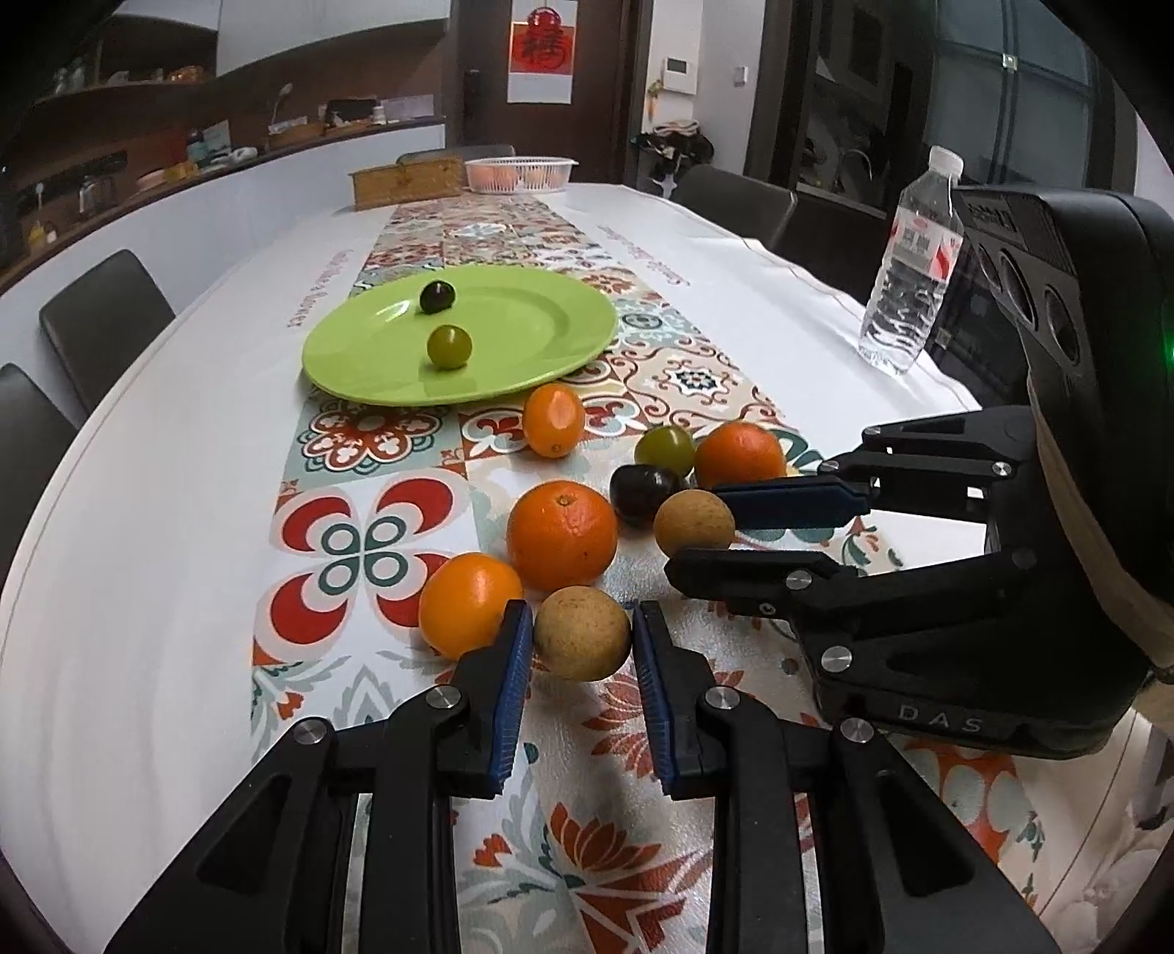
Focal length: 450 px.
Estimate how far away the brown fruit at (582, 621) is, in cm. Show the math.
Actual size ≈ 2.7 cm
Opposite edges: (582, 585), (582, 682)
Apparent size = 682 - 585 = 97 px
Depth = focal length * actual size / apparent size = 450 * 2.7 / 97 = 12.5 cm
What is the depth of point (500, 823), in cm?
10.7
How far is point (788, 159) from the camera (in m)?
1.400
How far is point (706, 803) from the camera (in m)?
0.113
